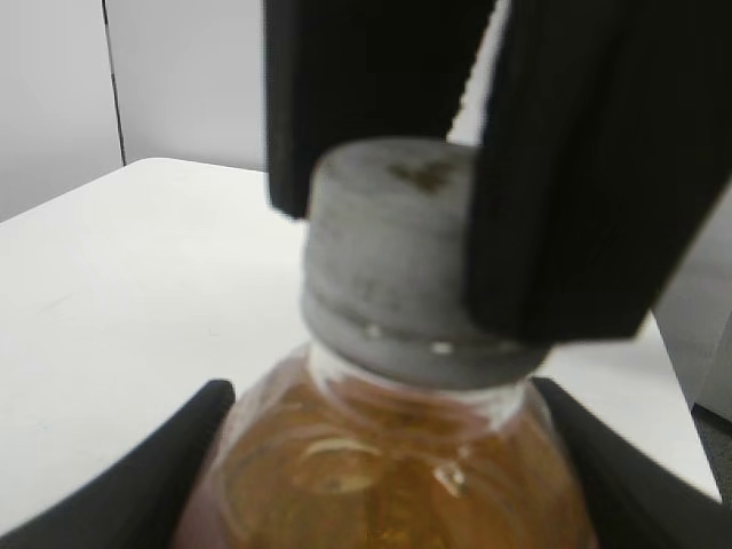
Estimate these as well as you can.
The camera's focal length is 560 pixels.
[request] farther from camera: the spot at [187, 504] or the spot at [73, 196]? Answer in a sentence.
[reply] From the camera's viewpoint, the farther of the spot at [187, 504] and the spot at [73, 196] is the spot at [73, 196].
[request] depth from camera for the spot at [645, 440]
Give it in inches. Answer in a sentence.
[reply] The range from the camera to the spot at [645, 440] is 12 inches.
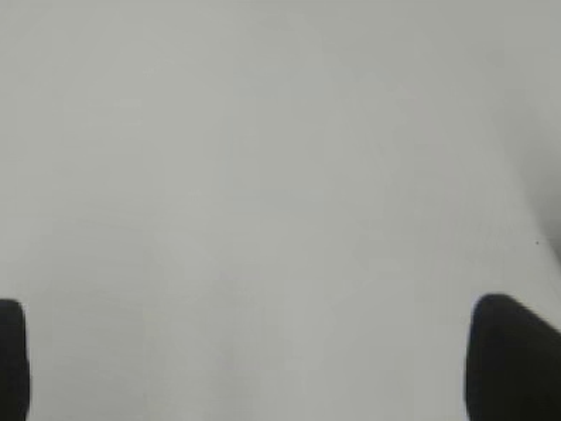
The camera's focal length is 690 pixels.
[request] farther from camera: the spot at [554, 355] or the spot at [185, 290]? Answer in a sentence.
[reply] From the camera's viewpoint, the farther of the spot at [554, 355] and the spot at [185, 290] is the spot at [185, 290].
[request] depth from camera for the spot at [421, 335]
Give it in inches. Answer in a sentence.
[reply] The range from the camera to the spot at [421, 335] is 17 inches.
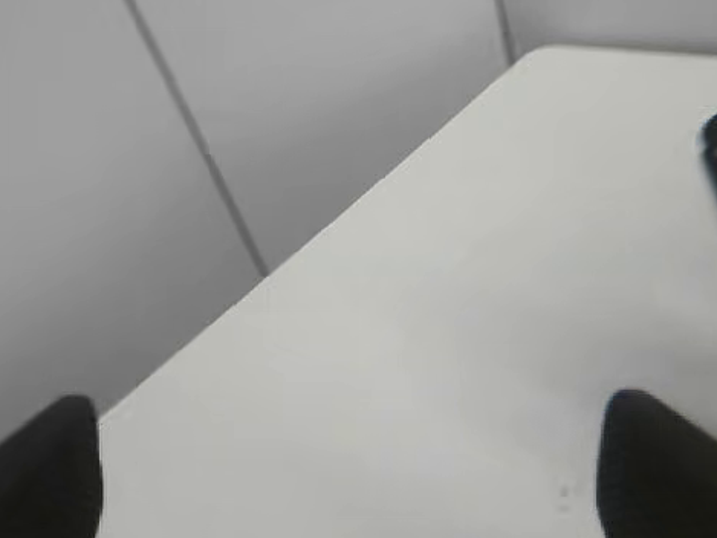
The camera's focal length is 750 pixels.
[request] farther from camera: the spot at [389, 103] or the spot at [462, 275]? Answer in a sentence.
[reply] From the camera's viewpoint, the farther of the spot at [389, 103] and the spot at [462, 275] is the spot at [389, 103].
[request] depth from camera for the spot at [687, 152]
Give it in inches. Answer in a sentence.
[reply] The range from the camera to the spot at [687, 152] is 22 inches.
